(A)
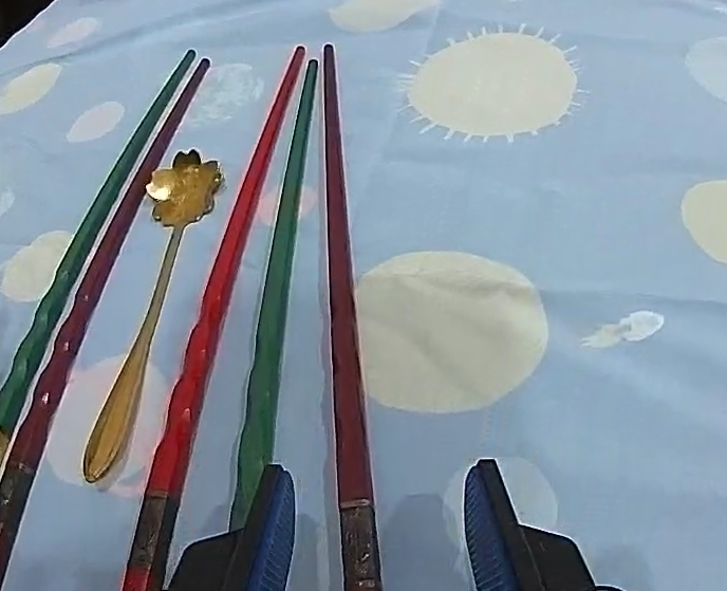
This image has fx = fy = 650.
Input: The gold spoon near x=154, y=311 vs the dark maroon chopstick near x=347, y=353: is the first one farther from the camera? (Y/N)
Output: Y
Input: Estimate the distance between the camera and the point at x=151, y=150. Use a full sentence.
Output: The distance from the camera to the point at x=151, y=150 is 247 mm.
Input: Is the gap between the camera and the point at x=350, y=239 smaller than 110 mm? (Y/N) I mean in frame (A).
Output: N
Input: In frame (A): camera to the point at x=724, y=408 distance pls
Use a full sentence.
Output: The point at x=724, y=408 has a depth from the camera of 134 mm.
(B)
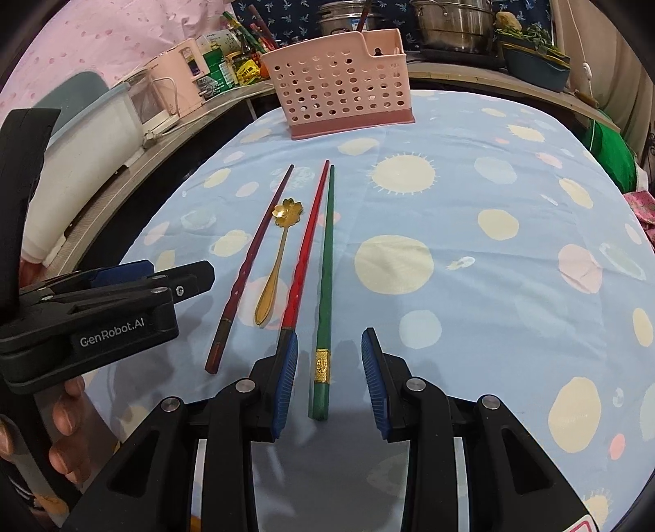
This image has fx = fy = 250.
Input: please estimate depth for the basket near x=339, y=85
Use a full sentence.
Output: The basket near x=339, y=85 has a depth from the camera of 263 mm.
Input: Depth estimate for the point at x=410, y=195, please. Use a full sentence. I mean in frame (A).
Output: The image puts the point at x=410, y=195 at a depth of 200 mm.
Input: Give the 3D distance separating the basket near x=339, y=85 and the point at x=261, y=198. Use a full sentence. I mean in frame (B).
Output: The point at x=261, y=198 lies at a distance from the basket near x=339, y=85 of about 185 mm.
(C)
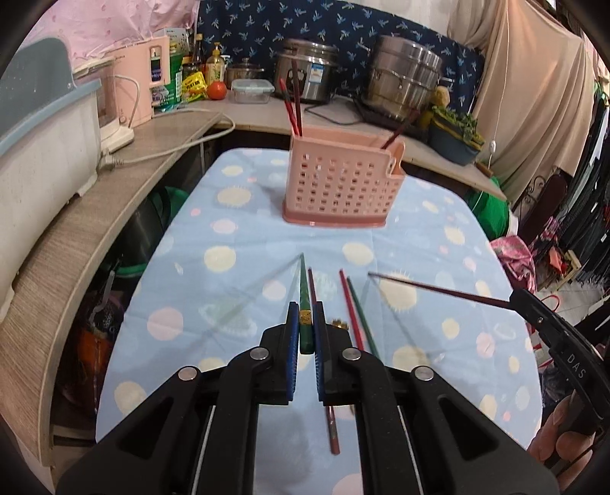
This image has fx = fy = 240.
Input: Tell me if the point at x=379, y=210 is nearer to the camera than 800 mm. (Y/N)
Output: Y
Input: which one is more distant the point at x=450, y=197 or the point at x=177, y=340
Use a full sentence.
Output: Of the two, the point at x=450, y=197 and the point at x=177, y=340, the farther is the point at x=450, y=197.
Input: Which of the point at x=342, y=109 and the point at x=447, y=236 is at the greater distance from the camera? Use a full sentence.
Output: Measured from the camera, the farther of the point at x=342, y=109 and the point at x=447, y=236 is the point at x=342, y=109.
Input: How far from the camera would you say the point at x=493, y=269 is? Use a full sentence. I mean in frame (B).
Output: The point at x=493, y=269 lies at roughly 143 mm from the camera.
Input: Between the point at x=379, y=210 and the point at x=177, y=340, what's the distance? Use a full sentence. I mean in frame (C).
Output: The 3D distance between the point at x=379, y=210 and the point at x=177, y=340 comes to 360 mm.
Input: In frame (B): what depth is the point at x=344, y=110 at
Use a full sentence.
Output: The camera sees the point at x=344, y=110 at a depth of 296 mm.
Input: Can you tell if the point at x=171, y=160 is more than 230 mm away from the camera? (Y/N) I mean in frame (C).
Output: Y
